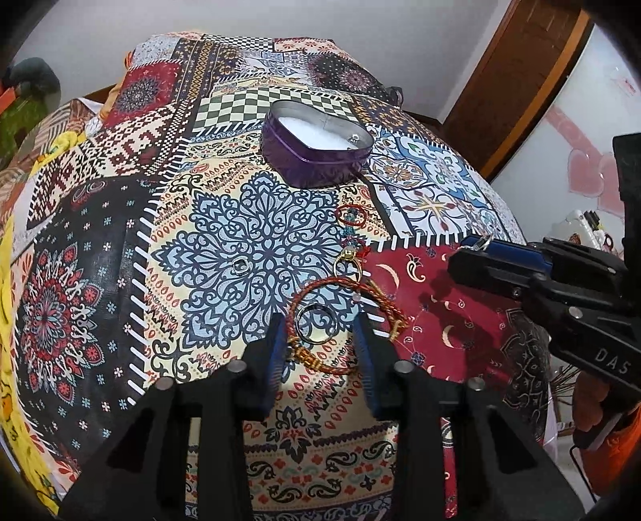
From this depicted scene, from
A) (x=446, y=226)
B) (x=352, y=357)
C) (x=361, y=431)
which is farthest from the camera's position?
(x=446, y=226)

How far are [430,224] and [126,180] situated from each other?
0.812 feet

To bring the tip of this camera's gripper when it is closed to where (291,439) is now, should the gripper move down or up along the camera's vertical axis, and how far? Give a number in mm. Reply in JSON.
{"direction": "down", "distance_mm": 50}

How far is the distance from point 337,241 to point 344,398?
0.313 ft

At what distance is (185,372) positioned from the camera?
0.344ft

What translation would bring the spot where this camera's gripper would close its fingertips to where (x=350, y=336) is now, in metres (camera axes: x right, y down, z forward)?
(0.016, 0.008, -0.002)

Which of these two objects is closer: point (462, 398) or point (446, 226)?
point (462, 398)

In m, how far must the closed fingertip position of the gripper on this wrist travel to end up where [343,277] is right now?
0.031

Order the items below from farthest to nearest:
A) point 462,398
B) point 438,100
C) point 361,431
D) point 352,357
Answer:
point 438,100, point 352,357, point 361,431, point 462,398

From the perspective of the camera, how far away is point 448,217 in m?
0.191

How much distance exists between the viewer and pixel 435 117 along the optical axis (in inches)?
72.39

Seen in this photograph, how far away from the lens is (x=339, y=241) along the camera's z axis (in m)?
0.159

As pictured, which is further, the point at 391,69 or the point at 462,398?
the point at 391,69

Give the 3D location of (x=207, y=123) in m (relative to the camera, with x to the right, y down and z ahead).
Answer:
(-0.123, -0.147, 0.218)

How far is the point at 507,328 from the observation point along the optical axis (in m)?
0.125

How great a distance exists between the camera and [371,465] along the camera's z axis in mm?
84

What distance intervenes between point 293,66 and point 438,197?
2.086 feet

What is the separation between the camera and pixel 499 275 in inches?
3.57

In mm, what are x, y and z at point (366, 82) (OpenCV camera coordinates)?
(133, -512, 575)

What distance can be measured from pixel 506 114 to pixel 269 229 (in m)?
1.951

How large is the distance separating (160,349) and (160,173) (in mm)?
140

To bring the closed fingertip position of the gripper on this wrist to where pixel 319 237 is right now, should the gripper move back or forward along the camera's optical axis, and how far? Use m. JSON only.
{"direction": "forward", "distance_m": 0.025}

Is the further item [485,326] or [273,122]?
[273,122]

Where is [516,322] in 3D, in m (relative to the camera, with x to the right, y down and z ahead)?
(0.135, 0.044, 0.126)

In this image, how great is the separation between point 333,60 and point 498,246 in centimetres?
76.3

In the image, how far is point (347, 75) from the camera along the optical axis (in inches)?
22.65

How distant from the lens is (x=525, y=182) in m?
0.813
